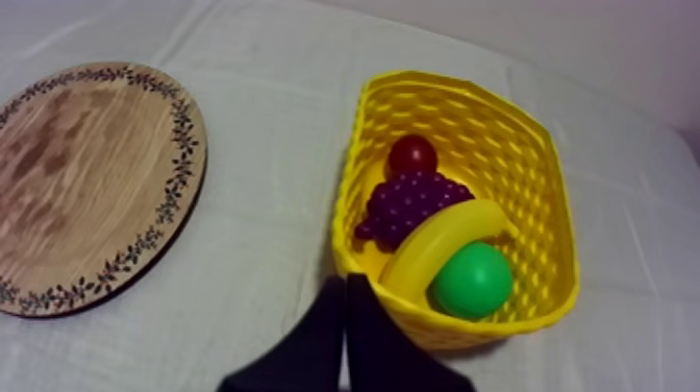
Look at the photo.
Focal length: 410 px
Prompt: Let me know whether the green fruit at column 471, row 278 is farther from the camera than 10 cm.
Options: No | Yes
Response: Yes

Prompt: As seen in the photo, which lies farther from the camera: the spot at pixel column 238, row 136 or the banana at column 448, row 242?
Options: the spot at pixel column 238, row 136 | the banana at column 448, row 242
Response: the spot at pixel column 238, row 136

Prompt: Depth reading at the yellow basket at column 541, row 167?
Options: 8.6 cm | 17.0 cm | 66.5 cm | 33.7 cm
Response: 33.7 cm

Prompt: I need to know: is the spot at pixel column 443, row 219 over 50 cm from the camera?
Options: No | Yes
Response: No

